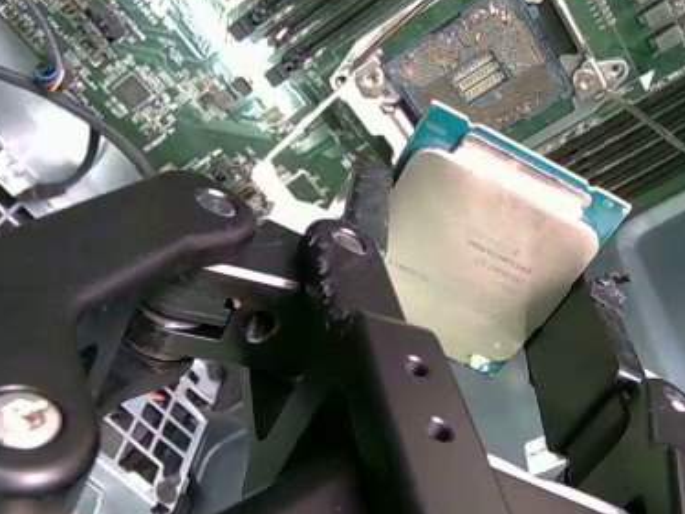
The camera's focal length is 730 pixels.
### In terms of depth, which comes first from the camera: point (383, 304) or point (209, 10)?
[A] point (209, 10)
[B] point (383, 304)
B

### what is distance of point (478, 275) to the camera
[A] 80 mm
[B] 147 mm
B

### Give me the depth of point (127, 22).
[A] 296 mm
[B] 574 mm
A

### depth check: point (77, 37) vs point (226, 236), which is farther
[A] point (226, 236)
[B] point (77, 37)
B

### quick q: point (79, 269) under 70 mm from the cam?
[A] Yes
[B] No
B

